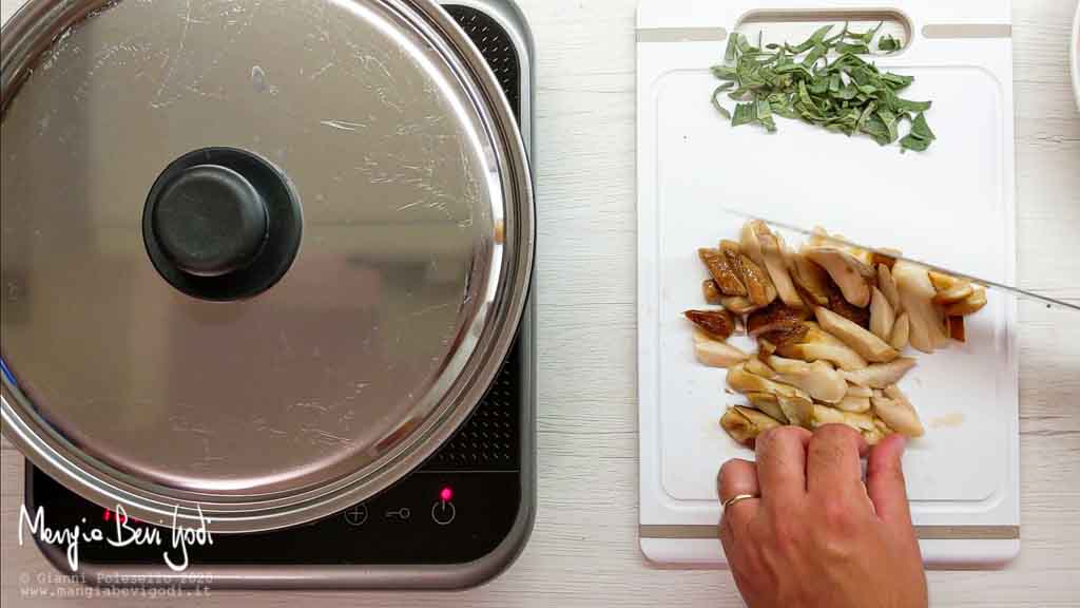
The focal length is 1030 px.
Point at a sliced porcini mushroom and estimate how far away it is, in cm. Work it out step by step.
Location: (919, 306)
Endpoints: (904, 261), (933, 350)
Apparent size = sqrt((933 - 904)**2 + (350 - 261)**2) = 94 px
Real size ~ 5.3 cm
Depth = focal length * real size / apparent size = 1030 * 5.3 / 94 = 58.1 cm
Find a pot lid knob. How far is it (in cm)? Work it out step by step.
Location: (222, 224)
Endpoints: (142, 210), (300, 238)
Apparent size = sqrt((300 - 142)**2 + (238 - 210)**2) = 160 px
Real size ~ 6.7 cm
Depth = focal length * real size / apparent size = 1030 * 6.7 / 160 = 43.1 cm
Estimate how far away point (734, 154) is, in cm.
59.1
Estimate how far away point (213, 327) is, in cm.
46.0
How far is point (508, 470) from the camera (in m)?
0.549
